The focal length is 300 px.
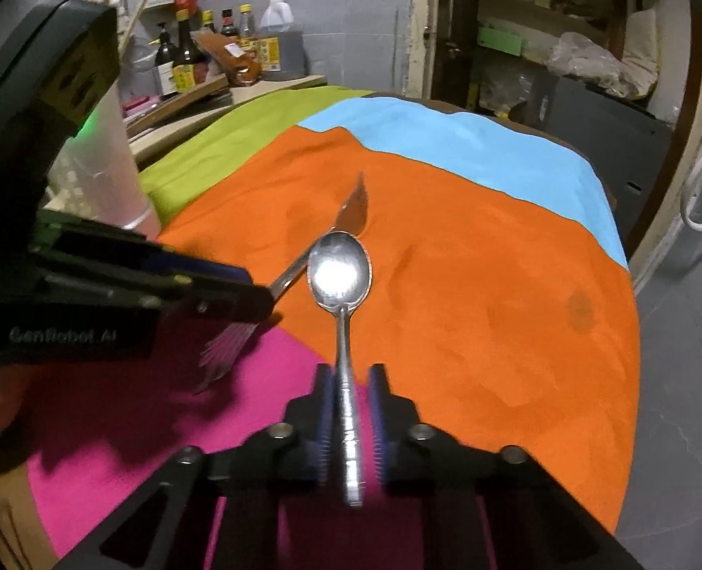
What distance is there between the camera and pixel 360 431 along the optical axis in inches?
3.98

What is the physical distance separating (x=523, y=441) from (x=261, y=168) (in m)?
0.262

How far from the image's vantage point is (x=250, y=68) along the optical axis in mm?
583

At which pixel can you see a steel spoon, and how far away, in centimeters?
(341, 271), 15.8 centimeters

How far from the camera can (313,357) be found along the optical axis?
0.131 metres

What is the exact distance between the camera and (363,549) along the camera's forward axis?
75mm

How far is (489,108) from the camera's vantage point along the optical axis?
147.0cm

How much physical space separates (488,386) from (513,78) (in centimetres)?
189.3

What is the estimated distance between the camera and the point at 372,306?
14.9 cm

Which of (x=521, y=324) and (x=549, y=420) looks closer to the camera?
(x=549, y=420)

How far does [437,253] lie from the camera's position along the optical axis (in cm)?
17.5

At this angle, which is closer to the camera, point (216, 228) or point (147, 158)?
point (216, 228)

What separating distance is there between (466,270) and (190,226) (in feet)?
0.619

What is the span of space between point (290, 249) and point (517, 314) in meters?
0.135

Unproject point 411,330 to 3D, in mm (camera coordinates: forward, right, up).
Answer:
(139, 28, -21)

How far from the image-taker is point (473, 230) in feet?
0.619

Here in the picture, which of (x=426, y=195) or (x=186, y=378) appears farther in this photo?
(x=426, y=195)

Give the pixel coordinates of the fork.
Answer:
(345, 213)

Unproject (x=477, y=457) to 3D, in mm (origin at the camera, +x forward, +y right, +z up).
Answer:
(67, 35, -46)
